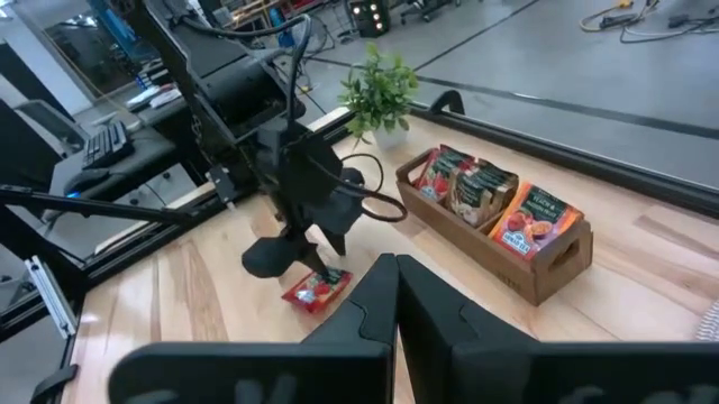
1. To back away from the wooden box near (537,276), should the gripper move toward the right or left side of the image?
Left
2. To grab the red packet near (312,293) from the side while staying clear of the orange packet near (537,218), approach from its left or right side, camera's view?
Left
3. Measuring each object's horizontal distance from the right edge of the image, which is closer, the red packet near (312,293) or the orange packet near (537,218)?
The orange packet
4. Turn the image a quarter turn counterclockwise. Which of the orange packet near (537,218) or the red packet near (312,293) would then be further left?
The orange packet
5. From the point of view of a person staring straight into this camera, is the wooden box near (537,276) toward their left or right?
Left
